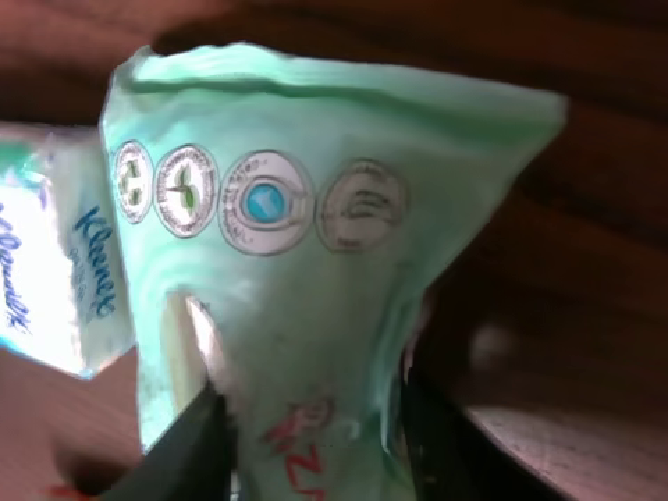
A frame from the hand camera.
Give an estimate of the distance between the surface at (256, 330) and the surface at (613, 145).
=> 6.3 centimetres.
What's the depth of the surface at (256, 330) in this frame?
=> 7.2 centimetres.
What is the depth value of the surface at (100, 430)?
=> 14.2 centimetres.
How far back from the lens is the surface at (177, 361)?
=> 7.8 centimetres.
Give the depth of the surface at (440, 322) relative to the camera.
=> 9.2 centimetres.
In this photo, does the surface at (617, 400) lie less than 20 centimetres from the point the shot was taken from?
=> Yep.
